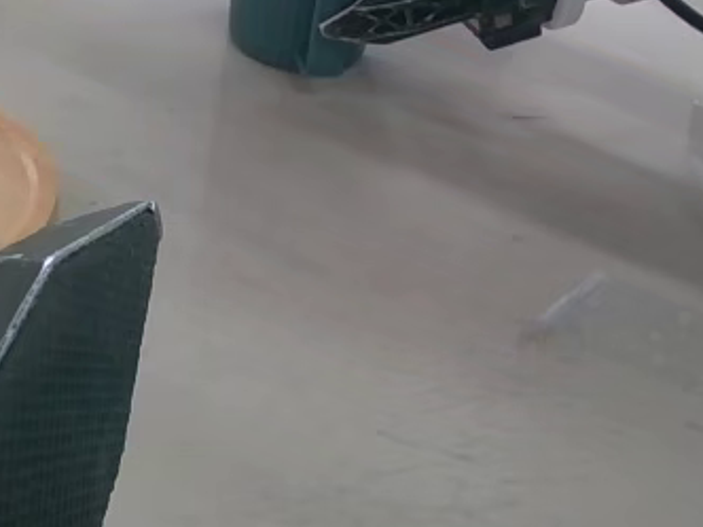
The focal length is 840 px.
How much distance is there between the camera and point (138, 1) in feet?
1.427

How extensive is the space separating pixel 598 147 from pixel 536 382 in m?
0.166

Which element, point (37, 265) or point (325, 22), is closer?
point (37, 265)

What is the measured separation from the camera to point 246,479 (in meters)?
0.234

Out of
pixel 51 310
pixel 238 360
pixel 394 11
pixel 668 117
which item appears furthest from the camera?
pixel 668 117

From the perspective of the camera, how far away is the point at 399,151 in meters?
0.371

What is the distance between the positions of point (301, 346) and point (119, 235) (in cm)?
18.8

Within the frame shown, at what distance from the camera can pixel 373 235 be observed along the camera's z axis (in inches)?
12.73

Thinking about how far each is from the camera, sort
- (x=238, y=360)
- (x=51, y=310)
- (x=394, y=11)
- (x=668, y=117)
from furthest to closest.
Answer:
(x=668, y=117) > (x=394, y=11) > (x=238, y=360) > (x=51, y=310)

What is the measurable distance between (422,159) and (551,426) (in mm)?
143

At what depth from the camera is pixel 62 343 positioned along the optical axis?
0.246 ft

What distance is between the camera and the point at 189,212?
312mm

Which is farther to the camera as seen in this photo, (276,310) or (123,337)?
(276,310)

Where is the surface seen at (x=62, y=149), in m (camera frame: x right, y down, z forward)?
(-0.112, -0.045, 0.328)

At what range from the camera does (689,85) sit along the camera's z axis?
47.8cm

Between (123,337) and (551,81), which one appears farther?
(551,81)

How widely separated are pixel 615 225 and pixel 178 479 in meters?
0.216

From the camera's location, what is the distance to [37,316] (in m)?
0.070

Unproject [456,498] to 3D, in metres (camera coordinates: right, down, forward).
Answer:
(0.029, 0.066, 0.243)

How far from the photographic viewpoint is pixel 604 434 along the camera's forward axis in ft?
0.889

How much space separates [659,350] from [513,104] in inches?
6.46

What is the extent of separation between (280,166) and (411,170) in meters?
0.057

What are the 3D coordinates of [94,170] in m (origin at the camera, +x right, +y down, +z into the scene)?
(-0.098, -0.036, 0.321)
